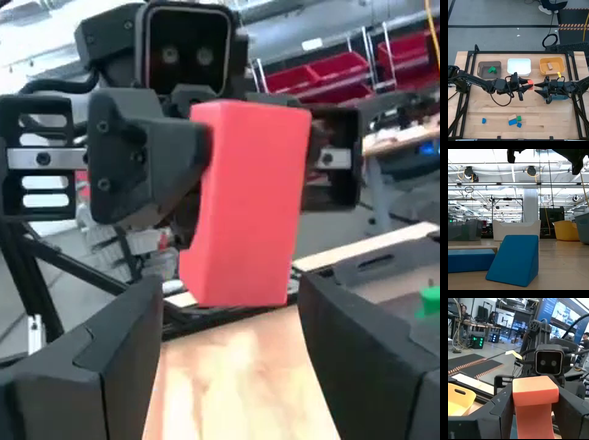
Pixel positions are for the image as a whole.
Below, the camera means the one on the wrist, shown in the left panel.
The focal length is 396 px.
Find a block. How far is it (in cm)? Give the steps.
Pixel: (244, 220)
Endpoints: (236, 306), (251, 103)
Size in the image = sqrt((251 - 236)^2 + (306 - 103)^2) = 204 px
True size ≈ 5.9 cm
Distance = focal length * true size / size in the image = 396 * 5.9 / 204 = 11.5 cm
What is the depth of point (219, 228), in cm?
11.4
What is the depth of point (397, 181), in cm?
286.0
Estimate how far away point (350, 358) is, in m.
0.08
